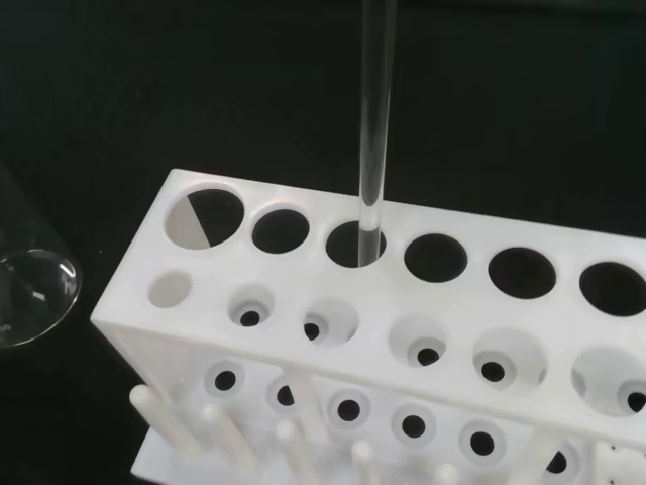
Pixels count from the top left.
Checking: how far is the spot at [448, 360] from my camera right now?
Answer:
About 0.189 metres from the camera.
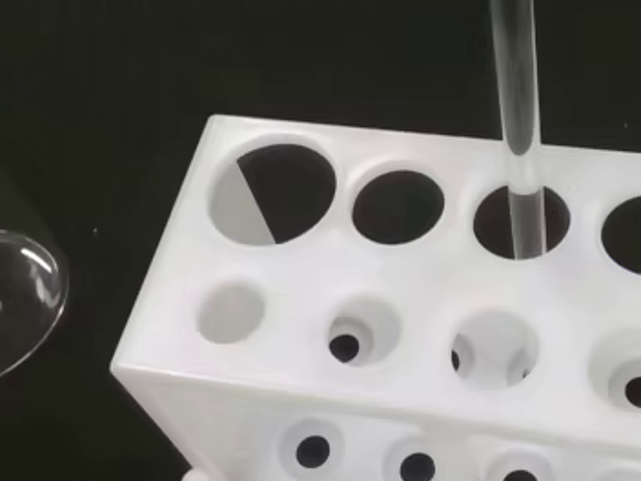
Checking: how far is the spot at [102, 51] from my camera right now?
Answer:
About 0.422 metres from the camera.
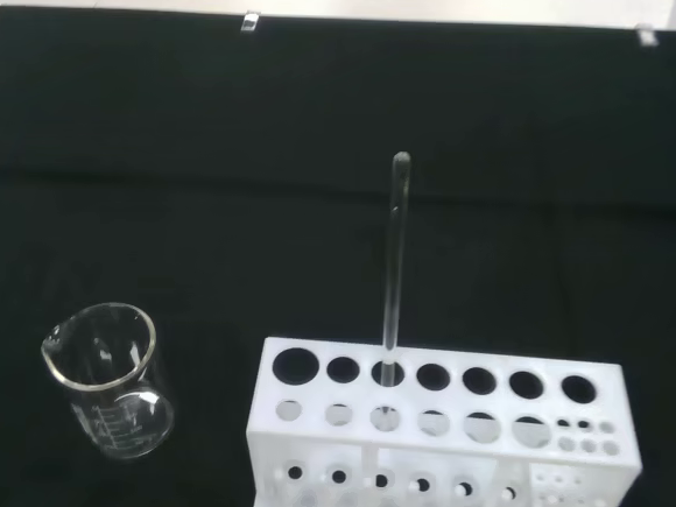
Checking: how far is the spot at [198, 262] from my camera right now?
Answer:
About 0.635 metres from the camera.
